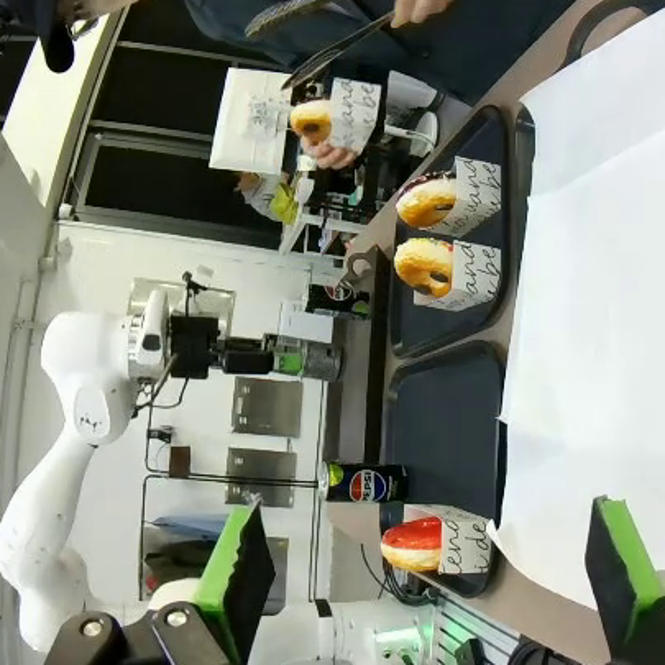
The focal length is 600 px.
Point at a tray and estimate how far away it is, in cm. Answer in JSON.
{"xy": [444, 432], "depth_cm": 66.8}
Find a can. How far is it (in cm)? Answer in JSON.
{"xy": [340, 481], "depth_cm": 74.2}
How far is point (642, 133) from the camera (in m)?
0.38
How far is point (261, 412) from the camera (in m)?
3.50
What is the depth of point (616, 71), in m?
0.40
